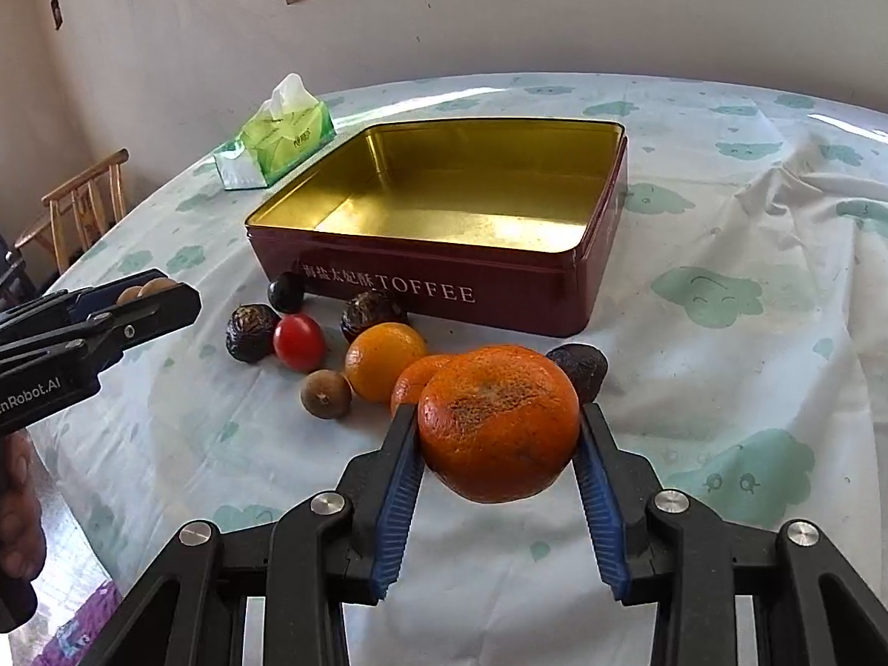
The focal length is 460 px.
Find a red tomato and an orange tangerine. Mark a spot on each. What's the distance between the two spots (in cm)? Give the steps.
Red tomato: pixel (298, 341), depth ≈ 22.6 cm
Orange tangerine: pixel (499, 421), depth ≈ 9.9 cm
Gap across the image ≈ 10.7 cm
Depth gap = 22.6 - 9.9 = 12.7 cm
Distance = sqrt(gap across the image^2 + depth gap^2) = sqrt(10.7^2 + 12.7^2) = 16.6 cm
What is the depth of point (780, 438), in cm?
15.0
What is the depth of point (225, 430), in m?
0.210
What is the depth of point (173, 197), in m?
0.525
